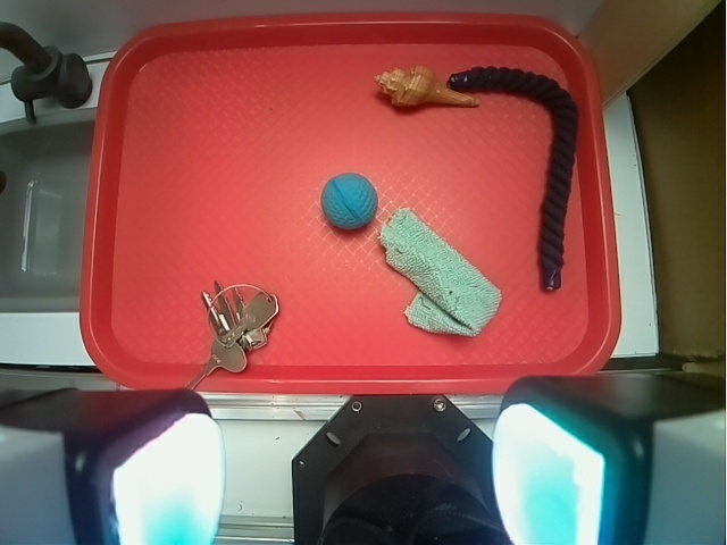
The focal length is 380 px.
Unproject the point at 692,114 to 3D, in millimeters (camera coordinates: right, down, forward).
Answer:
(255, -121, 244)

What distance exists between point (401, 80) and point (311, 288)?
179 millimetres

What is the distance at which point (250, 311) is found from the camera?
11.34 inches

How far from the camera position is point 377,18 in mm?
299

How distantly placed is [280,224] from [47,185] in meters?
0.223

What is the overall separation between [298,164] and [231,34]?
129mm

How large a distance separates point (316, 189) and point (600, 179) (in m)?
0.222

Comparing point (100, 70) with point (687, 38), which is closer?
point (687, 38)

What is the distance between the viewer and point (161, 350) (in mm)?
296

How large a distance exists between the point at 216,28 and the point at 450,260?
10.85 inches

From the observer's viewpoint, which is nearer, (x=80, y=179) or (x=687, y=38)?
(x=687, y=38)

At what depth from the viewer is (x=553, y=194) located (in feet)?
0.934

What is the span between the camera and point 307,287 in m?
0.295

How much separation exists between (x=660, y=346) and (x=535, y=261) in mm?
131

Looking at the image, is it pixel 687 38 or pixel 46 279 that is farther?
pixel 46 279

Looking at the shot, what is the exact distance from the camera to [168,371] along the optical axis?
28.6 cm

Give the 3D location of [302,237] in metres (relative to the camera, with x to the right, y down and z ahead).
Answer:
(-0.034, -0.032, 0.300)

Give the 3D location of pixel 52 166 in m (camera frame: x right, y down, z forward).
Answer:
(-0.268, -0.102, 0.322)

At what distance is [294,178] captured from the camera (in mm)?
305

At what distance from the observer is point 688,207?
0.844ft

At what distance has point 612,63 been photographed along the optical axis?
278 millimetres
